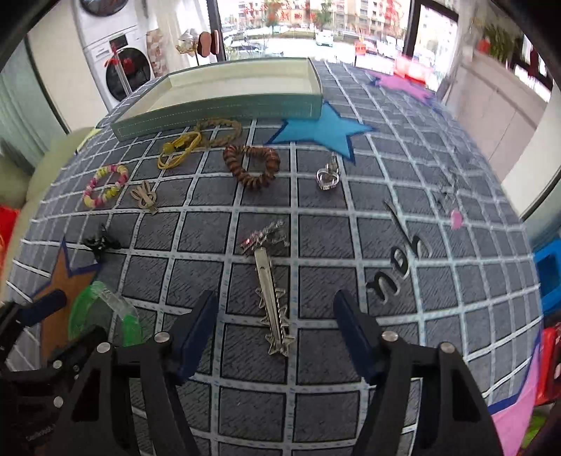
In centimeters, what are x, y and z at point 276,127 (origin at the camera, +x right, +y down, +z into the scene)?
(0.2, -12.3, 21.6)

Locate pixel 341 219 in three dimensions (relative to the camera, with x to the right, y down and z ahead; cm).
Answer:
(4.9, -1.4, 15.3)

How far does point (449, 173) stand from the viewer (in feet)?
0.58

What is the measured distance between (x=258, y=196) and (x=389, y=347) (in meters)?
0.14

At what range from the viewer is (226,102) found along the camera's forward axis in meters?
0.20

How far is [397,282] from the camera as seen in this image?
0.416 feet

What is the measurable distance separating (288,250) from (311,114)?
0.552 feet

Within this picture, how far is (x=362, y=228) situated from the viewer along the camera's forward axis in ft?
0.49

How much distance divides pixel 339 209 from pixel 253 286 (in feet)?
0.28

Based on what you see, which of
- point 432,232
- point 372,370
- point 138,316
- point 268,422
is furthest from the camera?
point 432,232

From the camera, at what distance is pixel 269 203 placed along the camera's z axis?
16.2 cm

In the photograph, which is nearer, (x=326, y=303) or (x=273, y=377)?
(x=273, y=377)

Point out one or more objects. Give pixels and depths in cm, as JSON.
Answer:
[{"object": "silver star hair clip", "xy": [272, 298], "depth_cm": 12.0}, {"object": "letter-shaped clip", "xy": [400, 267], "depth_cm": 13.2}, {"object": "tray", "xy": [224, 109], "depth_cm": 21.1}]

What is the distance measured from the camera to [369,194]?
16.4 cm

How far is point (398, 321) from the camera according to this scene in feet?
0.37

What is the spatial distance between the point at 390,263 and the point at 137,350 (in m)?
0.15

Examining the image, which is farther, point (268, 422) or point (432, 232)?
point (432, 232)

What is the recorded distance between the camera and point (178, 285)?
0.435ft
